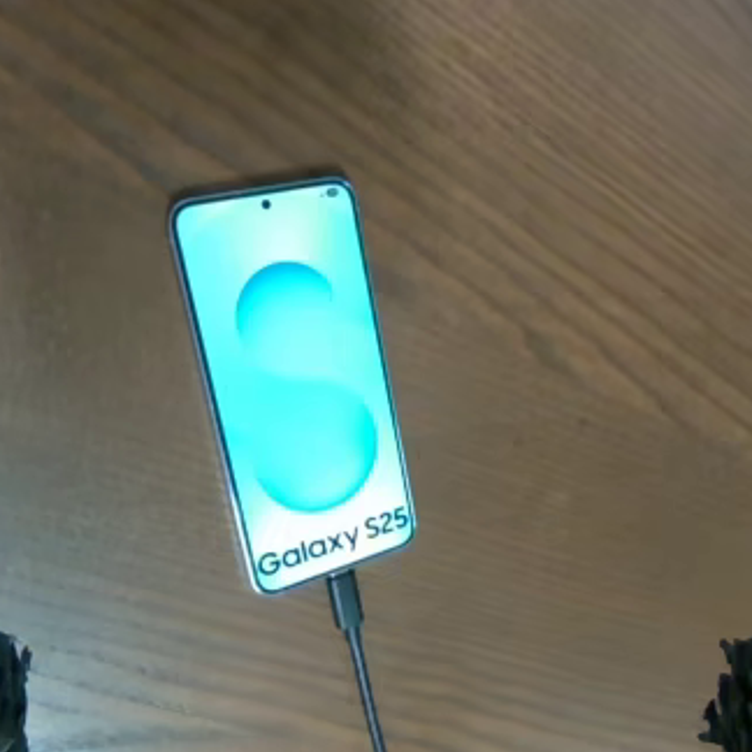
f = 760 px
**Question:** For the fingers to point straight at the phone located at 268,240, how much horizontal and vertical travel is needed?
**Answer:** 3.7 centimetres to the left; 0.9 centimetres up

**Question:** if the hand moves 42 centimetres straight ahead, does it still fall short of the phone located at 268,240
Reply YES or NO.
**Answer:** NO

